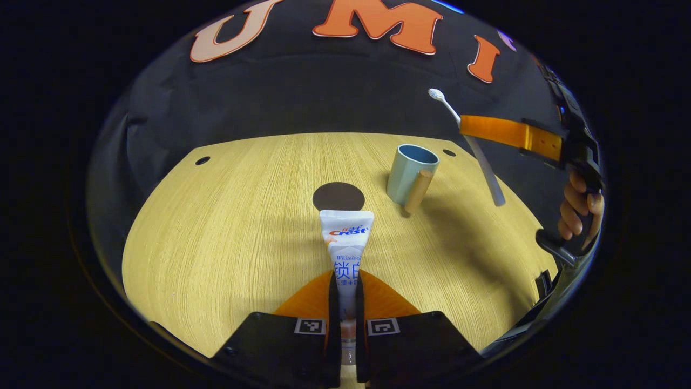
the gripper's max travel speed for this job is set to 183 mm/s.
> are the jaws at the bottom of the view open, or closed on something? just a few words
closed on a tube
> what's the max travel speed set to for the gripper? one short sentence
the max travel speed is set to 183 mm/s.
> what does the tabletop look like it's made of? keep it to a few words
light wood or wood-look laminate
> At what distance from the camera does the dark round coaster seen at (x=338, y=196) appear? Use a full sentence.
From the viewpoint of this photo, the dark round coaster seen at (x=338, y=196) is 30.2 cm away.
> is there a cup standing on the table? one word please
yes
